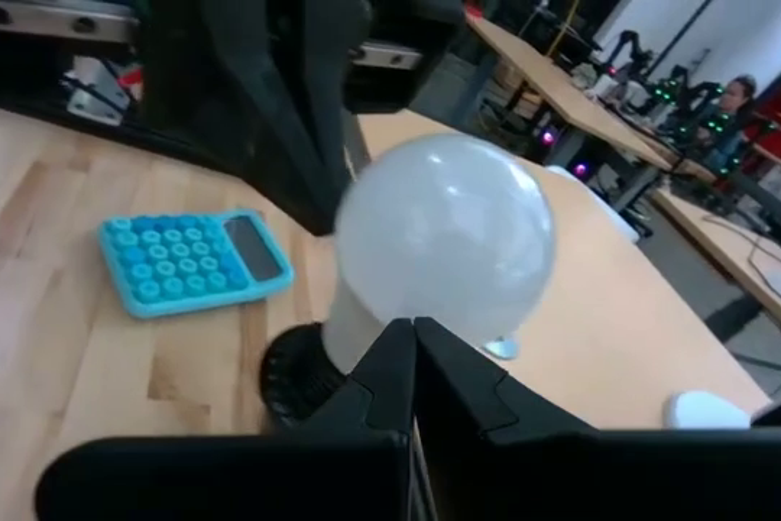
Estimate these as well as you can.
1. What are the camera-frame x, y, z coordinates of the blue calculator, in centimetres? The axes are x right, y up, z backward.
(-16.3, -0.1, -42.2)
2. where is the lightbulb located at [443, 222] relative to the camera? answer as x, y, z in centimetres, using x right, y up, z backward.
(1.6, 0.9, -11.1)
